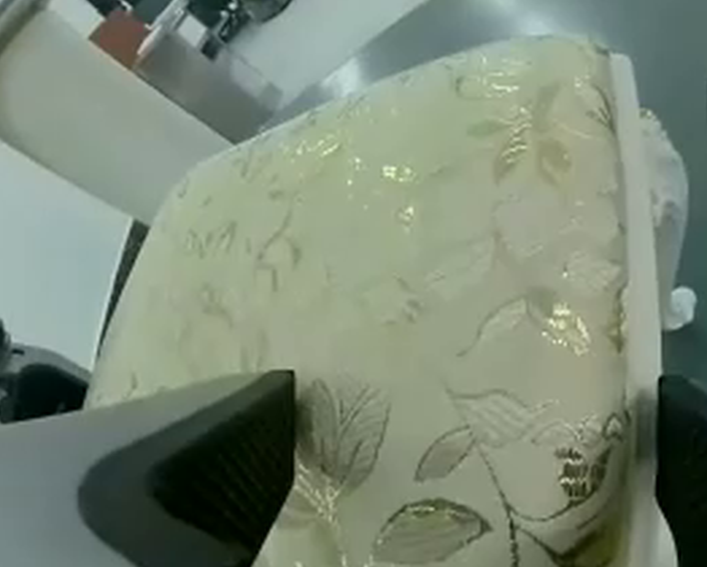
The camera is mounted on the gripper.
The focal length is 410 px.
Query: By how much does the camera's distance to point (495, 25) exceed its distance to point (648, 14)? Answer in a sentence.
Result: Point (495, 25) sits 272 mm further back.
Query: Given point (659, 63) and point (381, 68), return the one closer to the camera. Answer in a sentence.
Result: It looks like point (659, 63) is nearer.
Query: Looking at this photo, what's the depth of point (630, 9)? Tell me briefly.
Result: Estimated at 497 mm.
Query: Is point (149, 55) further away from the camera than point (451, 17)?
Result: yes
